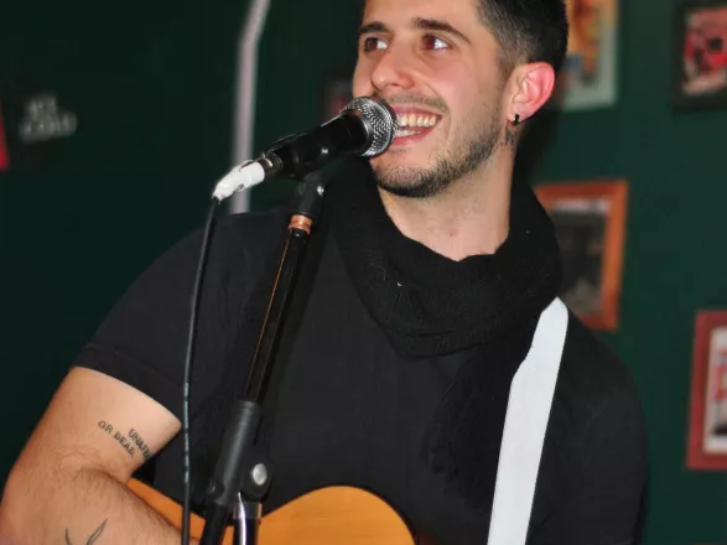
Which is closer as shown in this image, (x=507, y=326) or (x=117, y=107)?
(x=507, y=326)

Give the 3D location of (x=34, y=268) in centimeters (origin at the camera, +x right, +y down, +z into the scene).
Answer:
(-71, -1, 601)

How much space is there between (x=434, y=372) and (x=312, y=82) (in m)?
3.32

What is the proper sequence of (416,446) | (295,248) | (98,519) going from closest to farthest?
(295,248) → (98,519) → (416,446)

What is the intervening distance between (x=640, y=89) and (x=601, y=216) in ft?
1.00

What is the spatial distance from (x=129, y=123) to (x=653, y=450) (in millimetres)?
1479

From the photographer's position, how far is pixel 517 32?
13.8 feet

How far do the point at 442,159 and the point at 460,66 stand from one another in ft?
0.54

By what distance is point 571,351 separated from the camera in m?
4.43

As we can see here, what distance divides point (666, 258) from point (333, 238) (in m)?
2.12

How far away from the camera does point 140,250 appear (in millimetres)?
6683

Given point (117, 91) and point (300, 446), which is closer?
point (300, 446)

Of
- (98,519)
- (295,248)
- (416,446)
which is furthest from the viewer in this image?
(416,446)

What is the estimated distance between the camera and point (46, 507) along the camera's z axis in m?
3.47

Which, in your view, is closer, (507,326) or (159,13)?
(507,326)

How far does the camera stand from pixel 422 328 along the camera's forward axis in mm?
4028

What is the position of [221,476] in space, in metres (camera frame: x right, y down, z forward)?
(-0.14, 0.20, 2.73)

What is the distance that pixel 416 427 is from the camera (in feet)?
13.3

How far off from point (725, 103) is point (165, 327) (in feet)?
8.65

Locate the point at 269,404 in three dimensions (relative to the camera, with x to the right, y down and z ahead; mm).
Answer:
(-133, 187, 3923)

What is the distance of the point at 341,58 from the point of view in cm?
726

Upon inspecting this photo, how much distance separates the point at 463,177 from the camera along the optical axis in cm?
405

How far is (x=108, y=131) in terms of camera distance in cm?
645
